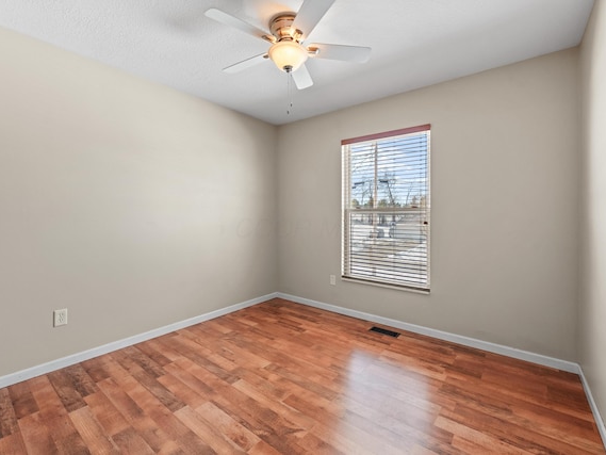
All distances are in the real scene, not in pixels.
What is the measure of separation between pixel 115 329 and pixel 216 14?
8.50 ft

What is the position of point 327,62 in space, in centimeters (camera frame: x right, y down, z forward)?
(20, -136, 245)

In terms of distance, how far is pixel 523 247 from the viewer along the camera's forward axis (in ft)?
7.96

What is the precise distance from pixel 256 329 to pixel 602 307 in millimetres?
2657

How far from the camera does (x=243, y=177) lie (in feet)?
12.3

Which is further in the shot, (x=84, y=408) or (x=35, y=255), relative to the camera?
(x=35, y=255)

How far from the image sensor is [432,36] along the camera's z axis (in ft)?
6.89

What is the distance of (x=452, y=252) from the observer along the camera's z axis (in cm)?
279

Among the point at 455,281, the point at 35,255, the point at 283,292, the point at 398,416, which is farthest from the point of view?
the point at 283,292

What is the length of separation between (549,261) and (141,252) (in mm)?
3479

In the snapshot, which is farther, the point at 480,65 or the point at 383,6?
the point at 480,65

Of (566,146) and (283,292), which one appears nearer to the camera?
(566,146)

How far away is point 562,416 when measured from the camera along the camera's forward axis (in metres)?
1.75

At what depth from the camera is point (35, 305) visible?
2198 mm

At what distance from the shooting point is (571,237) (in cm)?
224

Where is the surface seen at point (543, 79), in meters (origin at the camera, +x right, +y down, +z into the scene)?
(1.88, -1.16, 2.32)

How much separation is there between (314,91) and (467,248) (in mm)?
2122

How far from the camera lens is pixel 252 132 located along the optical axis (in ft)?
12.7

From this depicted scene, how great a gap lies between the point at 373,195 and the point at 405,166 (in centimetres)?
47

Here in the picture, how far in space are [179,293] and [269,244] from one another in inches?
54.7

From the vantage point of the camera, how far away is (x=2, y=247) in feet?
6.74

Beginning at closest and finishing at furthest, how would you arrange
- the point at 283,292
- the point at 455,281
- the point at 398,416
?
the point at 398,416 → the point at 455,281 → the point at 283,292

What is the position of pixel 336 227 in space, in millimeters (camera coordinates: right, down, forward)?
(405, 0, 3626)
